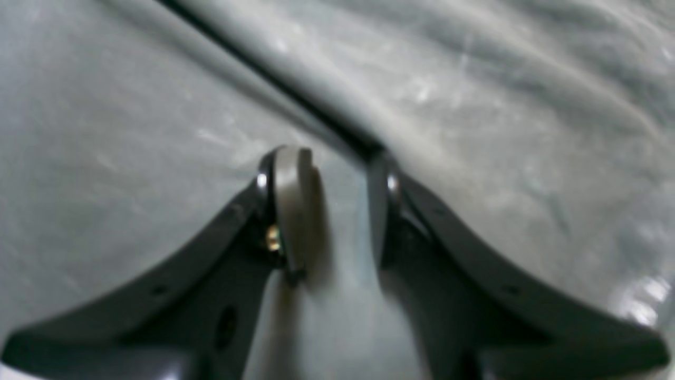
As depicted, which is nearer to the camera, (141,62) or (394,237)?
(394,237)

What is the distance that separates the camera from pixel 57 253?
125 millimetres

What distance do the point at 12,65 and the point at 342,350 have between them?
19.6 centimetres

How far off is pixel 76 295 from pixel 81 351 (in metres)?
0.11

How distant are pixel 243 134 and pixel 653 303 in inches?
7.41

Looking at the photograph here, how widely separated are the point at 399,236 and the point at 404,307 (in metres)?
0.04

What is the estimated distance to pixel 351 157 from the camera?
4.70 inches

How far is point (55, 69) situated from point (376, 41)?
14.8 cm

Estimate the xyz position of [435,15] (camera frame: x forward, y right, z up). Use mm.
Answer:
(126, 42, 76)

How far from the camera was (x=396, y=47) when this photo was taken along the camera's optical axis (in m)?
0.12

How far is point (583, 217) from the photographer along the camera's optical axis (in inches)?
4.60

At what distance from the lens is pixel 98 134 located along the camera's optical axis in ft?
0.42

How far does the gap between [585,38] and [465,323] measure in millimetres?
151

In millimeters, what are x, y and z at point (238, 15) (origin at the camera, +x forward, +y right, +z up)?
(120, -42, 73)

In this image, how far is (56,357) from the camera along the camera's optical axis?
0.132 feet

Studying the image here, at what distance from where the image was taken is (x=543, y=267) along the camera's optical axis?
115mm

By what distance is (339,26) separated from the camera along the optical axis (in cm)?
12.6

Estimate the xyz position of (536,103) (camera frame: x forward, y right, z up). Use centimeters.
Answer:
(12.1, 8.3, 3.7)

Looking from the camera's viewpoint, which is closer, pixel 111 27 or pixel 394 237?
pixel 394 237

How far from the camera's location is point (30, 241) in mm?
128
